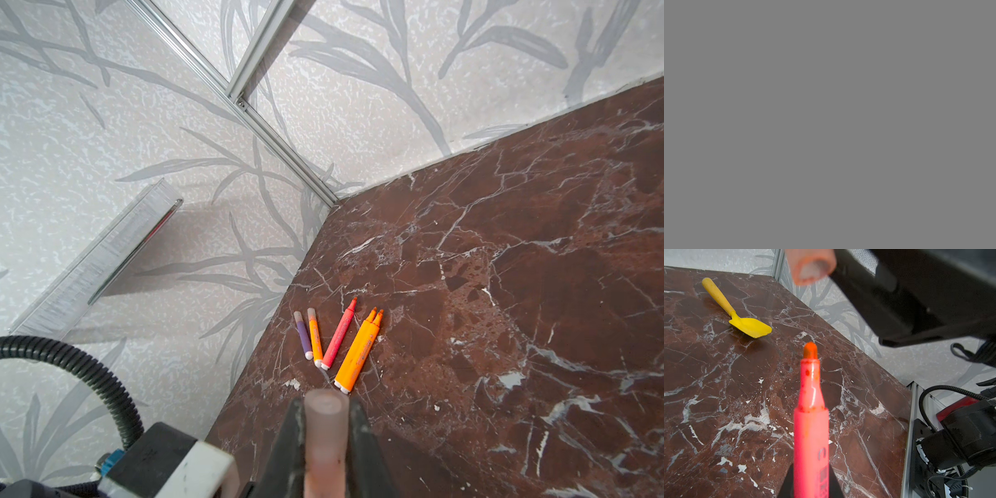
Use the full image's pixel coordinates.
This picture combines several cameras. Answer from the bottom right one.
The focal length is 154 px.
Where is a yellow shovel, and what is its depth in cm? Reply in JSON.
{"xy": [748, 325], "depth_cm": 36.5}
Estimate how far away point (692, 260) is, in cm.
45.2
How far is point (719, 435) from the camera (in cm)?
20.5
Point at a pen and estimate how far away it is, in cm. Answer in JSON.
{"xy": [810, 429], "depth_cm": 5.9}
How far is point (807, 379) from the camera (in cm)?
6.0
